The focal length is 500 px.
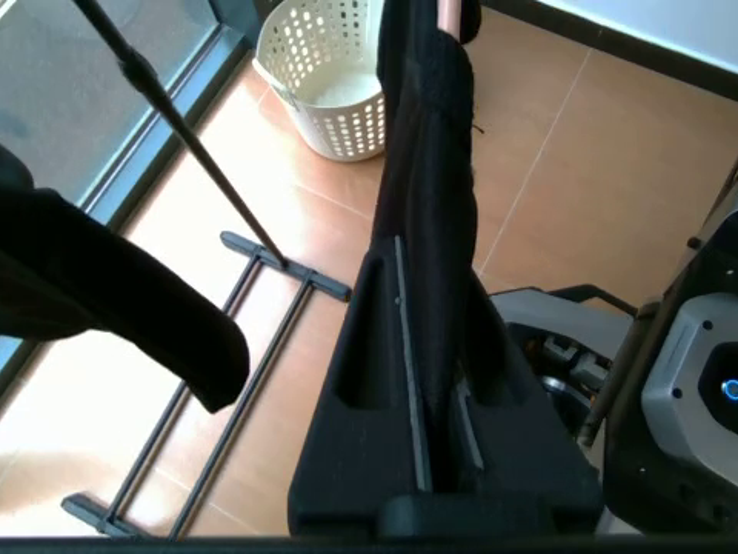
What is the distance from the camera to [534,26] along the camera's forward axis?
5.101ft

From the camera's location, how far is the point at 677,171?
1.38 m

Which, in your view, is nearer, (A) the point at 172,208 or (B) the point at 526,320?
(B) the point at 526,320

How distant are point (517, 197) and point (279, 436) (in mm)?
905

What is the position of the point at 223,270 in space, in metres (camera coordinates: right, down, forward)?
(-0.403, -0.020, 1.391)

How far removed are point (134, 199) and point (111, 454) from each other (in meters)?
0.69

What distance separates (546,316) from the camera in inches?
41.92

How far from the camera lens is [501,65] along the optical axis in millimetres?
1521

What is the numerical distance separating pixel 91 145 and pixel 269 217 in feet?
1.57

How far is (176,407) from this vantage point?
1277 mm

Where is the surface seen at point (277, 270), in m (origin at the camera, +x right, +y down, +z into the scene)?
(-0.251, -0.019, 1.376)

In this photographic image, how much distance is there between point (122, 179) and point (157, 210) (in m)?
0.12

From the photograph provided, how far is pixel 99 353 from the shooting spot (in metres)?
1.34

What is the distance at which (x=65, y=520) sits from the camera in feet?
4.01

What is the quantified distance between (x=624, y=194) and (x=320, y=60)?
3.060ft

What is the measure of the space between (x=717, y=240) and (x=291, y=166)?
1.21 m

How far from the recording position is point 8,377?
1.32 metres

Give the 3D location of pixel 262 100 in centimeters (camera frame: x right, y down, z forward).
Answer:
(-33.1, -54.7, 154.6)

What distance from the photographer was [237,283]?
4.473 ft
